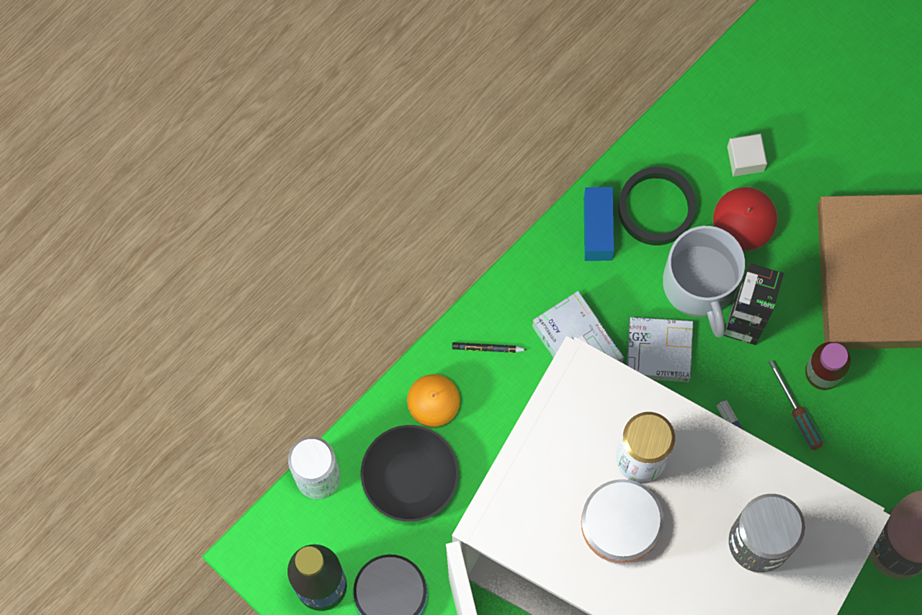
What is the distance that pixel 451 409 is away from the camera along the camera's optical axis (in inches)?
119.20

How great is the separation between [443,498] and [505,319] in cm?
23.1

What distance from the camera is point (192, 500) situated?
382.9 centimetres

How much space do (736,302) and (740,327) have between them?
0.05m

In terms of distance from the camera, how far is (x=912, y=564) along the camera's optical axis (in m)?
2.90

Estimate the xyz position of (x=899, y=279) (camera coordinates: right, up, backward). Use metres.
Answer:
(0.517, 0.034, -3.062)

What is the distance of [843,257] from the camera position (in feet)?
10.07

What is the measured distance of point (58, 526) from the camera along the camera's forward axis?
3.82 meters

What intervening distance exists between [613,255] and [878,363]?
340 mm

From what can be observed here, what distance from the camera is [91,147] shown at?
3950 mm

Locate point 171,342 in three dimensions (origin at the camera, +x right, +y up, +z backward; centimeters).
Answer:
(-43.2, -5.2, -388.2)

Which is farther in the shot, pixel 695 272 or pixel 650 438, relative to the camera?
pixel 695 272

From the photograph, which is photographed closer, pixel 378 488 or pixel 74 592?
pixel 378 488

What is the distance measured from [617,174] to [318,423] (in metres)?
0.89

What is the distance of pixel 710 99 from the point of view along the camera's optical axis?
315.7 cm

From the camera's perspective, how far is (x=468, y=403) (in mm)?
3075

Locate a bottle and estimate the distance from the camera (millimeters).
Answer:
(317,577), 2838 millimeters

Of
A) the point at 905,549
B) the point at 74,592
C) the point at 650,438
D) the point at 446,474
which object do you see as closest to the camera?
the point at 650,438
